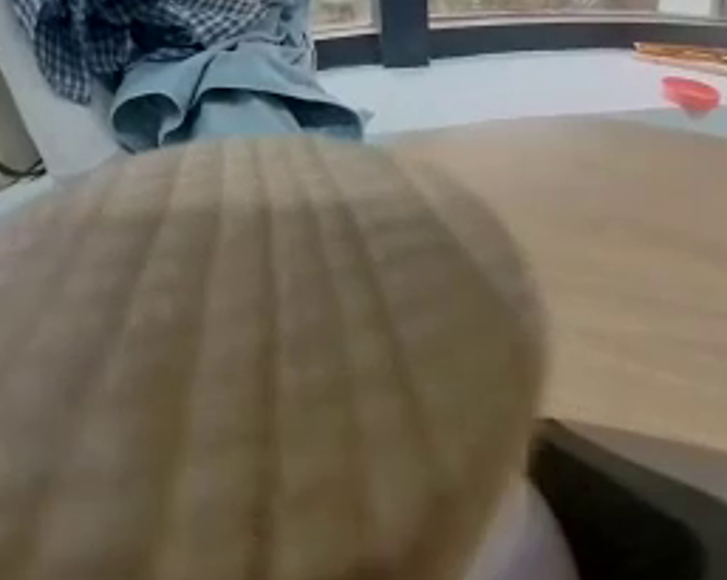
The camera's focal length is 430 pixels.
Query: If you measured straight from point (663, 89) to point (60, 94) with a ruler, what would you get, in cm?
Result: They're about 72.5 cm apart.
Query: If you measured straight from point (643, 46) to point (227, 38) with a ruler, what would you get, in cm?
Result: They're about 72.9 cm apart.
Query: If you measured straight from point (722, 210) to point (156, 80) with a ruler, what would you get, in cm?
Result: They're about 41.7 cm apart.
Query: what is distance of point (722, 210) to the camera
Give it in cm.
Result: I'd say 18.0 cm.
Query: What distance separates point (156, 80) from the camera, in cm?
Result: Looks like 31.9 cm.
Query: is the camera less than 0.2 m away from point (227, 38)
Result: No.
